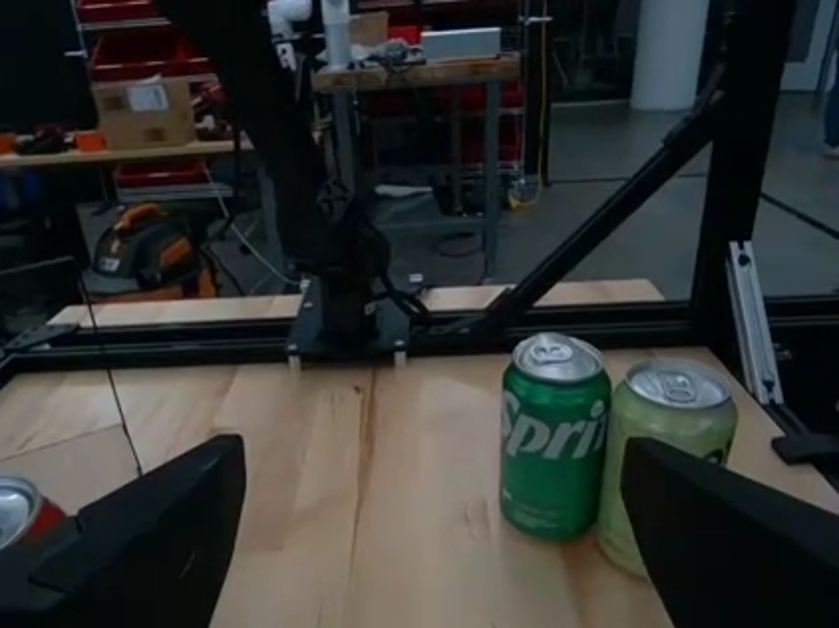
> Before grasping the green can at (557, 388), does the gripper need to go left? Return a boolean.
false
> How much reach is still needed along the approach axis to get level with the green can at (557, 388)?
0.241 meters.
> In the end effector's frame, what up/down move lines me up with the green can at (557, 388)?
Down 0.086 meters.
